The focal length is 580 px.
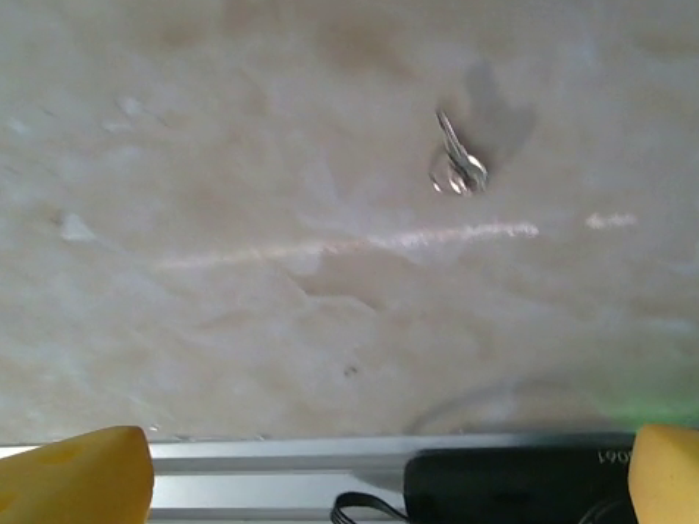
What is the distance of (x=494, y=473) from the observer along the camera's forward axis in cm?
23.4

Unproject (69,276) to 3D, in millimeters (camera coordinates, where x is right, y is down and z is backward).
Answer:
(-112, 6, -240)

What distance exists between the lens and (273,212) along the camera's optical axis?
0.689 ft

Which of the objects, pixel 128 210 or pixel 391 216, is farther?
pixel 128 210

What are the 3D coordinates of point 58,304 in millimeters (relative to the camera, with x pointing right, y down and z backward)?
(-120, 17, -247)

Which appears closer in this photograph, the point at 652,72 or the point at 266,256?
the point at 652,72

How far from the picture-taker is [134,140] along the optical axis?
21.0cm

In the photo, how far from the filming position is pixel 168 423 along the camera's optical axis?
26.2cm

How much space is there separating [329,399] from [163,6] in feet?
0.516

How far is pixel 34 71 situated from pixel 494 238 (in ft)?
0.564

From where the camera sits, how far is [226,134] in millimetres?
202

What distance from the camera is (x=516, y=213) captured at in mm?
191

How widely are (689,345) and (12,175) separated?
0.258 meters

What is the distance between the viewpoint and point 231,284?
22.6cm

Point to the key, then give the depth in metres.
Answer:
[457, 157], 0.188 metres

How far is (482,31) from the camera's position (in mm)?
171

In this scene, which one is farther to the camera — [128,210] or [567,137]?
[128,210]

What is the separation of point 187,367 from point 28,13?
0.143 m
